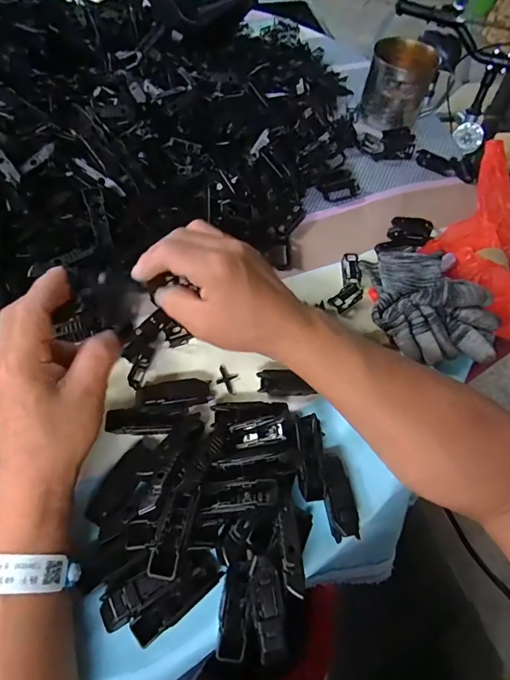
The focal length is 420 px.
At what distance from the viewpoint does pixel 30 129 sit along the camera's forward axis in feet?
1.413

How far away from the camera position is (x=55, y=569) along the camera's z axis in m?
0.264

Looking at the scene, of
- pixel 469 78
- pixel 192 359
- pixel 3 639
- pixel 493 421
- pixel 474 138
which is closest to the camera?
pixel 3 639

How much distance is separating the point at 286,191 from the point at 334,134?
0.170 m

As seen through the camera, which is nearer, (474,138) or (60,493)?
(60,493)

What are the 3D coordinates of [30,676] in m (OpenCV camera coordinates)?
(-0.126, 0.189, 0.236)

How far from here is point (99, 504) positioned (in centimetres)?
32.3

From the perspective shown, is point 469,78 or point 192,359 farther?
point 469,78

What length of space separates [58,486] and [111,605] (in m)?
0.085

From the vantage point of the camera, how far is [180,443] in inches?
13.26

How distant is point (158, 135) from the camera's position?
0.501m

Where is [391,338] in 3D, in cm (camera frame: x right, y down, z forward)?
(13.4, -0.1, 41.2)

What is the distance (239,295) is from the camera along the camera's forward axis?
311 millimetres

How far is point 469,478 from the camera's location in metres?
0.314

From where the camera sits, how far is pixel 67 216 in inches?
17.13

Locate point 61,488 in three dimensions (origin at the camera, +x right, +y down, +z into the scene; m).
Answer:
(-0.128, 0.098, 0.279)

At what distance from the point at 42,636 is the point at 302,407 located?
24.4cm

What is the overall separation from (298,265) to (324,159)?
0.608 feet

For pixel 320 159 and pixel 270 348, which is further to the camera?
pixel 320 159

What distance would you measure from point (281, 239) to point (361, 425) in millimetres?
242

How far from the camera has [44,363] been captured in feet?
0.917

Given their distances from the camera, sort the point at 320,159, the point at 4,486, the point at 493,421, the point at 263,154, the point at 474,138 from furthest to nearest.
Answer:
the point at 474,138
the point at 320,159
the point at 263,154
the point at 493,421
the point at 4,486

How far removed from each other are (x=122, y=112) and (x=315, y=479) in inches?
18.11
